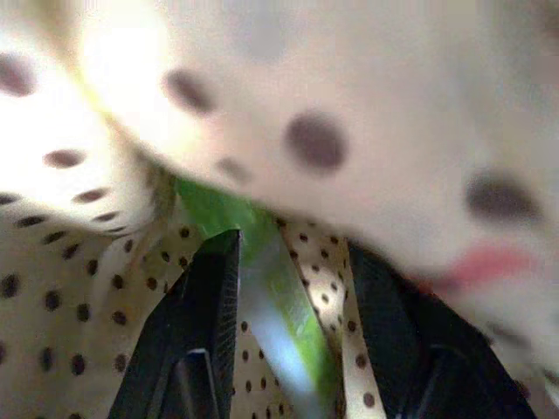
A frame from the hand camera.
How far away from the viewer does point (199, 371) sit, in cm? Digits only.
5.9
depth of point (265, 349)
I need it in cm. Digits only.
13.4
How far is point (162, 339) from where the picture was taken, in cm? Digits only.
6.3
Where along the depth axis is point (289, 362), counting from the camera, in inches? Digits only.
5.3
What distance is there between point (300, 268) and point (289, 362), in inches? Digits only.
1.5
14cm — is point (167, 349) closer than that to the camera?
Yes.
